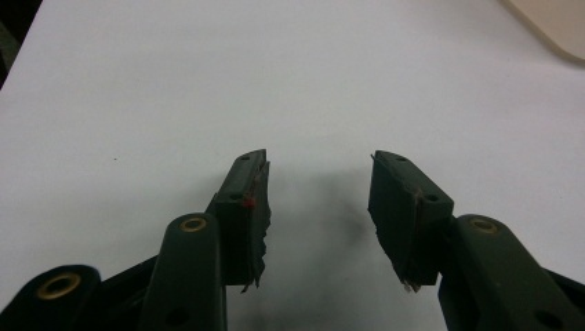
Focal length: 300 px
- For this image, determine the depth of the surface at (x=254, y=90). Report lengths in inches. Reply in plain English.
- The surface at (x=254, y=90) lies at roughly 5.9 inches from the camera.
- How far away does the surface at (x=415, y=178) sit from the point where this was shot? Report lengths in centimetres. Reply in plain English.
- Along the camera's viewing axis, the surface at (x=415, y=178) is 7.9 centimetres out.
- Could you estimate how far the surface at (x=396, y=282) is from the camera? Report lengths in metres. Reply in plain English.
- Measured from the camera, the surface at (x=396, y=282) is 0.097 metres away.
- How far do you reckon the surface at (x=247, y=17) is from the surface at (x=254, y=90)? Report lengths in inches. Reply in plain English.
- A straight line from the surface at (x=247, y=17) to the surface at (x=254, y=90) would be 2.5 inches long.
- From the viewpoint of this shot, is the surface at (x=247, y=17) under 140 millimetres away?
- no
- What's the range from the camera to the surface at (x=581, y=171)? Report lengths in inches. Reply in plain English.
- The surface at (x=581, y=171) lies at roughly 5.4 inches from the camera.
